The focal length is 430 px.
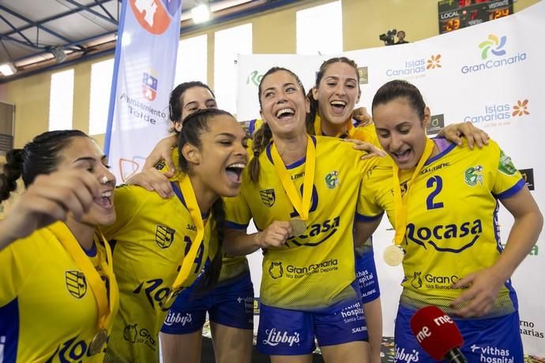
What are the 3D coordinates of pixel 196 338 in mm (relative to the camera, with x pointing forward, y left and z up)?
(2623, 467, -961)

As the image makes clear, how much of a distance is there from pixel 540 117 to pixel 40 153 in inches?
173

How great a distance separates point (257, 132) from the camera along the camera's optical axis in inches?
98.8

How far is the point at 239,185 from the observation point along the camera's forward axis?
6.96 feet

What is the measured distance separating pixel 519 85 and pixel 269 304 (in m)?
3.69

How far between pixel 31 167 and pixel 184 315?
135 cm

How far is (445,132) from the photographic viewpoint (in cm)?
204

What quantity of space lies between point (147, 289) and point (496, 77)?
13.9 ft

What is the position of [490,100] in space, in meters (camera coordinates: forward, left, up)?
(4.52, -2.31, 0.85)

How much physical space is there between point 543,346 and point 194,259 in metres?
4.02

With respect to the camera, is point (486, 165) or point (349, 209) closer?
point (486, 165)

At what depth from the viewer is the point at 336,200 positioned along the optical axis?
2186mm

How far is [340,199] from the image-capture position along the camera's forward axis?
7.18 ft

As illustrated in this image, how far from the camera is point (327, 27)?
8.41 meters

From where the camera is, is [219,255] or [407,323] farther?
[219,255]

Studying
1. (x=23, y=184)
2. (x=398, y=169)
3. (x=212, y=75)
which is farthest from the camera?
(x=212, y=75)

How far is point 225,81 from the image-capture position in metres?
9.54

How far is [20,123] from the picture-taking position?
1323 cm

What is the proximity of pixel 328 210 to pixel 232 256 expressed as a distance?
670 mm

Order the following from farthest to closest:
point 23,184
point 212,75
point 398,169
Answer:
point 212,75, point 398,169, point 23,184

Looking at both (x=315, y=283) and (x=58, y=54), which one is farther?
(x=58, y=54)

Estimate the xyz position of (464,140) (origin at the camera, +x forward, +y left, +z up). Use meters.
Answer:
(1.96, -0.88, 0.19)

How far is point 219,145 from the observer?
2045 millimetres
